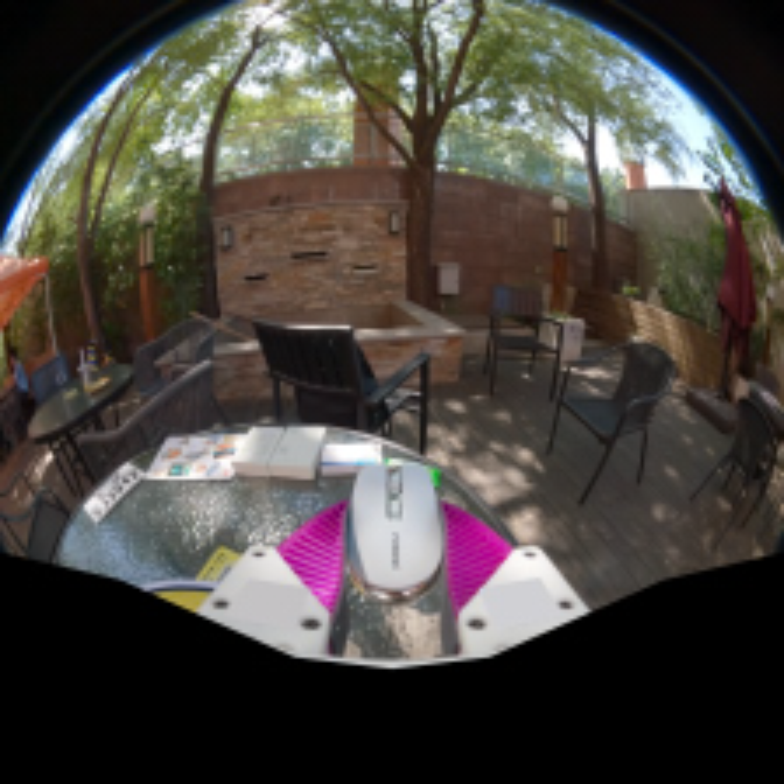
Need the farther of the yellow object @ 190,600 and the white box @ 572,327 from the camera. In terms of distance to the camera, between the yellow object @ 190,600 and the white box @ 572,327 the larger belongs to the white box.
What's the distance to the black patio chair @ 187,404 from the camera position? From the look of it, the black patio chair @ 187,404 is 0.772 m from the camera.
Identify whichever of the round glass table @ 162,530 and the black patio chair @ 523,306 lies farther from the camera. From the camera's viewpoint, the farther of the round glass table @ 162,530 and the black patio chair @ 523,306 is the black patio chair.
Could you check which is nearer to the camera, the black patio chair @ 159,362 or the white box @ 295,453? Comparing the black patio chair @ 159,362 with the white box @ 295,453, the nearer to the camera is the white box.
